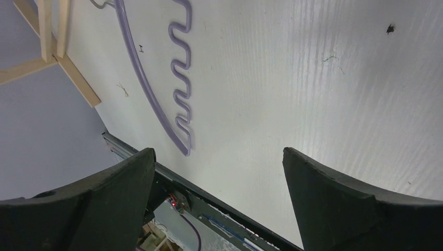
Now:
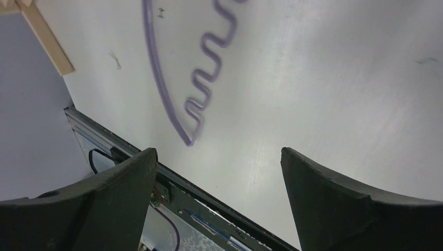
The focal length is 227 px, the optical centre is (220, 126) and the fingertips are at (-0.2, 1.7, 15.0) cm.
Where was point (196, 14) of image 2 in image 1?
[162, 46]
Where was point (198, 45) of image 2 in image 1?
[171, 70]
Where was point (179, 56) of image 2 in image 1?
[162, 81]
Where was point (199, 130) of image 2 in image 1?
[192, 141]
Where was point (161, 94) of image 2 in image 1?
[156, 112]
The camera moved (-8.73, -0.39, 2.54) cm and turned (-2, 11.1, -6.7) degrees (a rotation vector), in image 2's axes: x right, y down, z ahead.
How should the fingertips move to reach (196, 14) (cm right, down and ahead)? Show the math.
Same point in image 1: (162, 46)
Lens distortion: small
Corrected for the turn = (162, 46) rotated by (2, -11.1, 6.7) degrees = (122, 22)
Parallax in x = 122 - 196 = -74 px
Pixels from centre = 122 - 220 = -98 px
Depth = (focal length · move right - pixels from centre · move ahead) / parallax = (227 · (-8.73) - (-98) · 2.54) / (-74) = (-1981.71 - (-248.92)) / (-74) = -1732.79 / (-74) = 23.4 cm
Right of the camera = (x - centre x) · depth / focal length = (196 - 220) · 23.4 / 227 = -2.5 cm
Down from the camera = (y - centre y) · depth / focal length = (14 - 126) · 23.4 / 227 = -11.5 cm
Offset = (right, down, depth) - fingertips = (-2.5, -11.5, 23.4) - (-0.2, 1.7, 15.0) = (-2.3, -13.2, 8.4) cm
If I closed now, would that point be between the fingertips? no
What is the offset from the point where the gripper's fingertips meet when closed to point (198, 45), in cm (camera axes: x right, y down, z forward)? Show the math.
Same point in image 1: (171, 70)
Lens distortion: small
Corrected for the turn = (171, 70) rotated by (2, -11.1, 6.7) degrees = (130, 49)
Parallax in x = 130 - 198 = -68 px
Pixels from centre = 130 - 220 = -90 px
Depth = (focal length · move right - pixels from centre · move ahead) / parallax = (227 · (-8.73) - (-90) · 2.54) / (-68) = (-1981.71 - (-228.6)) / (-68) = -1753.11 / (-68) = 25.8 cm
Right of the camera = (x - centre x) · depth / focal length = (198 - 220) · 25.8 / 227 = -2.5 cm
Down from the camera = (y - centre y) · depth / focal length = (45 - 126) · 25.8 / 227 = -9.2 cm
Offset = (right, down, depth) - fingertips = (-2.5, -9.2, 25.8) - (-0.2, 1.7, 15.0) = (-2.3, -10.9, 10.8) cm
If I closed now, would that point be between the fingertips? no
